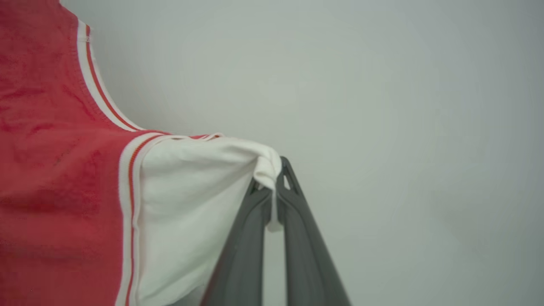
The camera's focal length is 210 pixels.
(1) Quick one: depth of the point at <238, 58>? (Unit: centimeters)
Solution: Estimated at 29.0 cm.
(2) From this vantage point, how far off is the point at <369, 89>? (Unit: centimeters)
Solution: That's 26.9 cm.
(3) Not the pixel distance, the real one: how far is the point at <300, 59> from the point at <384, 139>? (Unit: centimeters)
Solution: Just about 16.2 cm.
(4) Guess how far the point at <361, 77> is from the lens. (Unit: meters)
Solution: That's 0.267 m.
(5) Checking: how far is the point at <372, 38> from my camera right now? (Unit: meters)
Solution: 0.252 m from the camera.
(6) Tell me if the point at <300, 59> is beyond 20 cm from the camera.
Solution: Yes
